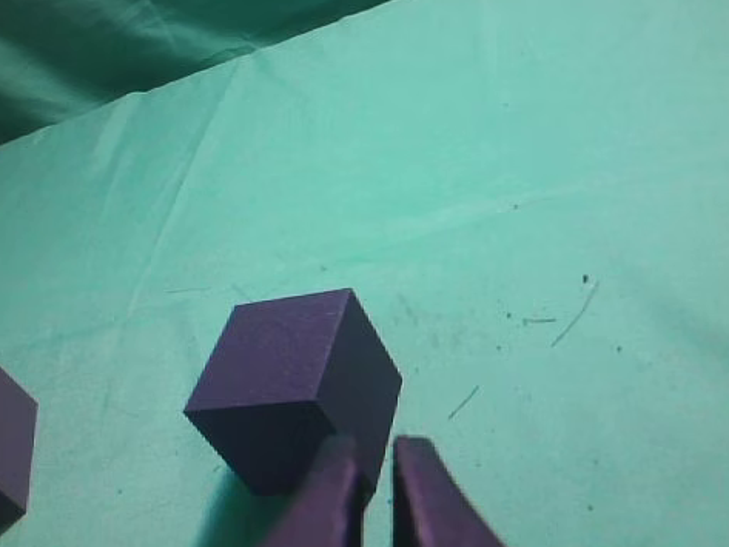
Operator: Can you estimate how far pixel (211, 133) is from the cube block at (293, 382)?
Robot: 38.5 cm
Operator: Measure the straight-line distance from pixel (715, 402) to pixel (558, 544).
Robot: 7.0 cm
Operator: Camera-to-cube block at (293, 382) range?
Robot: 25.8 cm
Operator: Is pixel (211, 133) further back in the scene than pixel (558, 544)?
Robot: yes
